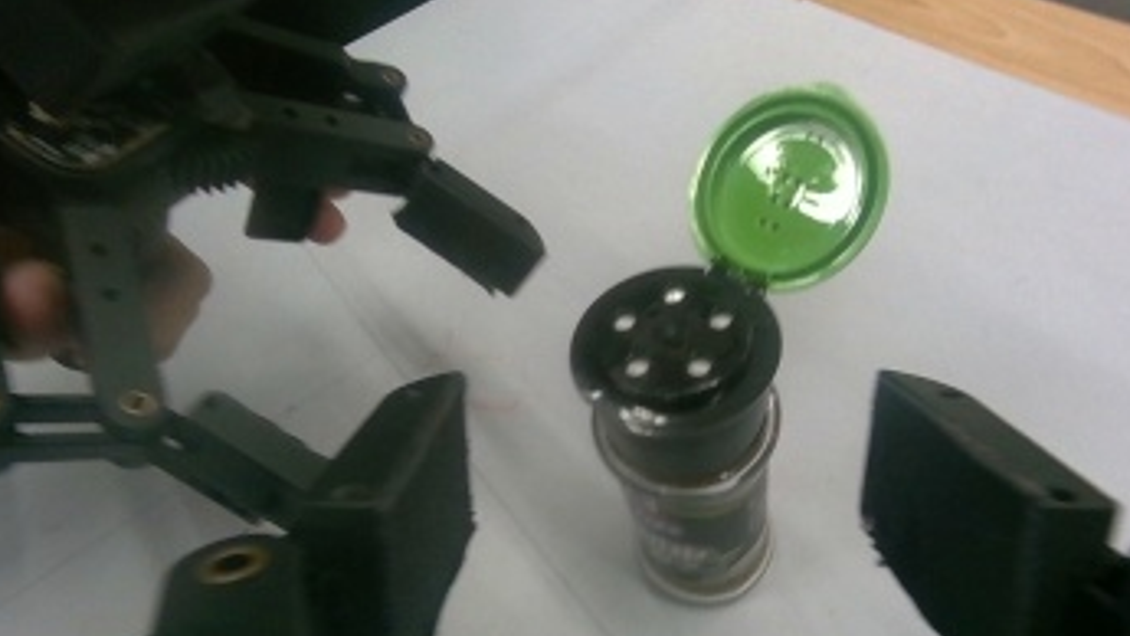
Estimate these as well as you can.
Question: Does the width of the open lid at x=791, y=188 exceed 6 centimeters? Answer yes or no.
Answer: no

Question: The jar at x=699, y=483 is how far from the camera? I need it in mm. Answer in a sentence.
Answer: The z-distance from the camera to the jar at x=699, y=483 is 150 millimeters.

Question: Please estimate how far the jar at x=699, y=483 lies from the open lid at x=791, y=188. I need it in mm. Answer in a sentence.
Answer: Measured in 3D, the distance from the jar at x=699, y=483 to the open lid at x=791, y=188 is 63 millimeters.

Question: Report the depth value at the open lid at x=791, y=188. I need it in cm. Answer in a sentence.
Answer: The camera sees the open lid at x=791, y=188 at a depth of 14.4 centimeters.

